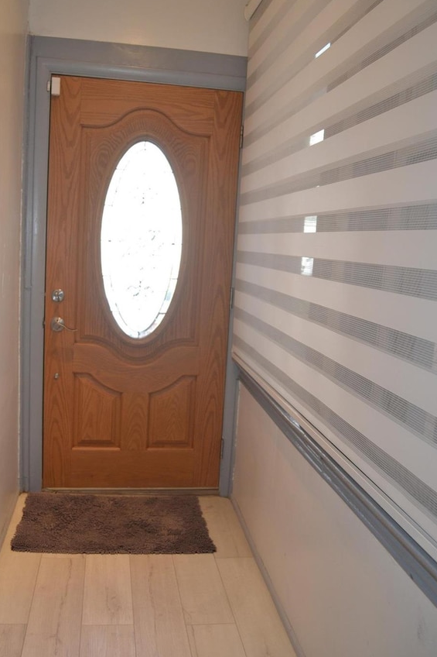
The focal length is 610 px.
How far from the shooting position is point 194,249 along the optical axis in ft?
10.9

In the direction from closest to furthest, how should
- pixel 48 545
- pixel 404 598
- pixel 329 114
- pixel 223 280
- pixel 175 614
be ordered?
pixel 404 598 → pixel 329 114 → pixel 175 614 → pixel 48 545 → pixel 223 280

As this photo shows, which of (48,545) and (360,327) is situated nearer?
(360,327)

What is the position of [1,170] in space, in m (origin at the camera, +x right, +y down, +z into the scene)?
(-0.89, -0.64, 2.49)

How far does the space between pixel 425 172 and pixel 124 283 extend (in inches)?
85.6

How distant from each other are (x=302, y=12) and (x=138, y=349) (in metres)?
1.83

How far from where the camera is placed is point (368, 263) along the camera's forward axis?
1607mm

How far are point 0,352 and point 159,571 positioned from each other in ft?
3.83

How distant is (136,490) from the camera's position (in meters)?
3.45

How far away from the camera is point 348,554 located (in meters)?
1.77

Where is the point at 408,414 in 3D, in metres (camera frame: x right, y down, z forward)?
(0.42, 0.19, 1.37)

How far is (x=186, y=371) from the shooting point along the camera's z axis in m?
3.41

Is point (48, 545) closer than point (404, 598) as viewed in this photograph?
No

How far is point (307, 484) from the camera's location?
214 centimetres

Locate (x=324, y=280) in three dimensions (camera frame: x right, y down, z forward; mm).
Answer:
(331, -149, 1927)

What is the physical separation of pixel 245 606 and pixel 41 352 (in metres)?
1.64

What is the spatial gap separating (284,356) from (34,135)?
1747 millimetres

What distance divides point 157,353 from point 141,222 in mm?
713

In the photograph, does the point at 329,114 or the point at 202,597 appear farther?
the point at 202,597

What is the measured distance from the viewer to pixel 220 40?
3.19 m

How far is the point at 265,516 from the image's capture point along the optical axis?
2698 mm

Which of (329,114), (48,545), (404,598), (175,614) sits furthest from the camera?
(48,545)

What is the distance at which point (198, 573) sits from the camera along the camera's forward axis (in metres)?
2.68
